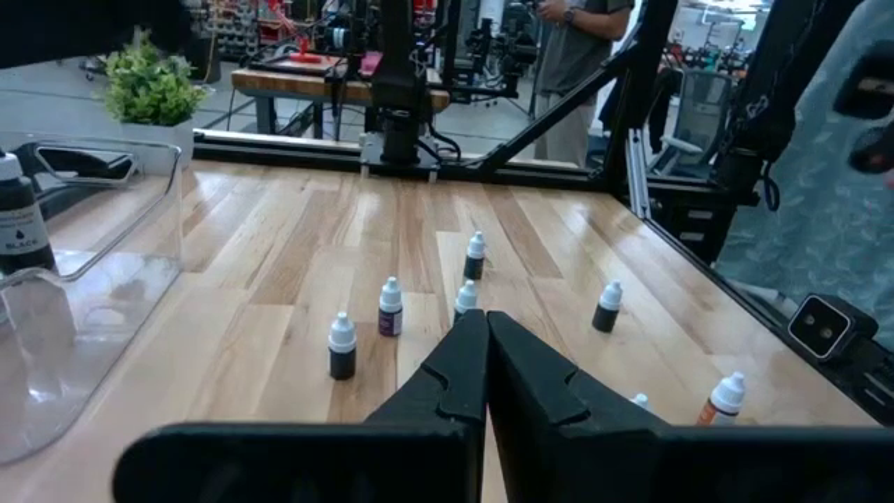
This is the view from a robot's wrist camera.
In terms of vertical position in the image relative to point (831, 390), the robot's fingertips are further up.
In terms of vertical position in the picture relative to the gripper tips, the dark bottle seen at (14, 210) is further up.
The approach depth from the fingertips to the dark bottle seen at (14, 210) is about 242 millimetres.
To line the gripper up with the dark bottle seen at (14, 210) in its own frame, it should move 350 millimetres left and 30 millimetres down.
